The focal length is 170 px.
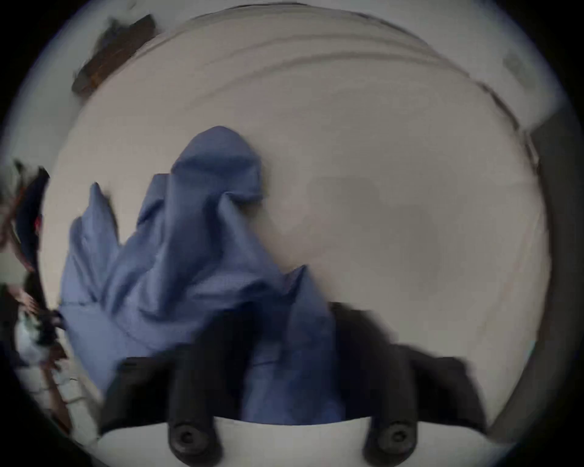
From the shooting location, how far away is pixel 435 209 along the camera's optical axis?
120 mm

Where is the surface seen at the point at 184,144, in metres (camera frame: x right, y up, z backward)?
(-0.108, 0.090, -0.137)

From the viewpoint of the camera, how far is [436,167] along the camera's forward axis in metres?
0.123

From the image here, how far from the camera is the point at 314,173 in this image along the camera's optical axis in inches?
5.14

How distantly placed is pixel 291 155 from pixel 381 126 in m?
0.095

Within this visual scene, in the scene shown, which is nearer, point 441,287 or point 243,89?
point 441,287

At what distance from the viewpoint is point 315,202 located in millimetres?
128

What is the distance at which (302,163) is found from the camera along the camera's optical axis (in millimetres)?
132

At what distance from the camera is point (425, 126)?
13.1 centimetres

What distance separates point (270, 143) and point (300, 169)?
0.037 m

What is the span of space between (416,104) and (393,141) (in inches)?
3.84

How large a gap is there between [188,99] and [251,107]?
0.099 meters

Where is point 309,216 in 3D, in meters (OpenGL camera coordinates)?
(0.013, 0.013, -0.126)

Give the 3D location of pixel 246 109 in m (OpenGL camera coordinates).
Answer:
(-0.045, 0.125, -0.141)

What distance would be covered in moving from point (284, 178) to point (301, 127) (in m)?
0.054

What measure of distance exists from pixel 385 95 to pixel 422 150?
0.270 ft

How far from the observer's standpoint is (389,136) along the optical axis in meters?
0.130

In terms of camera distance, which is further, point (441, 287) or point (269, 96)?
point (269, 96)

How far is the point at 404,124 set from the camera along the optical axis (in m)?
0.132

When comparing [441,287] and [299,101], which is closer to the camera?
[441,287]

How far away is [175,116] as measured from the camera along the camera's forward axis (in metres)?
0.145
